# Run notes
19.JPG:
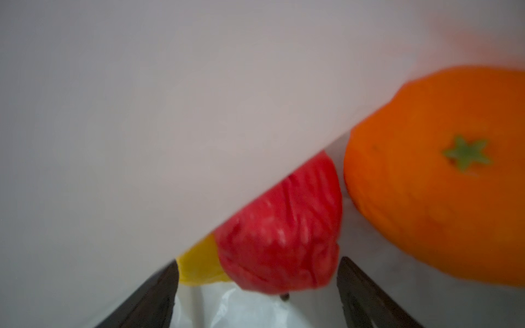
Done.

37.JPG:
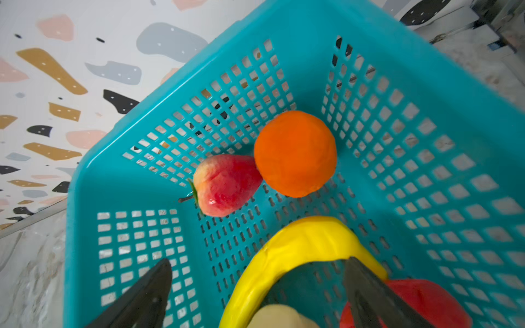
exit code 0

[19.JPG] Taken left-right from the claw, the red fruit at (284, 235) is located 1 centimetre right.
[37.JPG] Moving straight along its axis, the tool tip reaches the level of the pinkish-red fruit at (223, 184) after 8 centimetres.
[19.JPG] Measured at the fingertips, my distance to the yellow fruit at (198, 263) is 4 centimetres.
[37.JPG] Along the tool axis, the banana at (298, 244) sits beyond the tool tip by 4 centimetres.
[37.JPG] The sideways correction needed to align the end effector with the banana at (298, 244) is 3 centimetres right.
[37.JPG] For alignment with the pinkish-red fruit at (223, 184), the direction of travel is left.
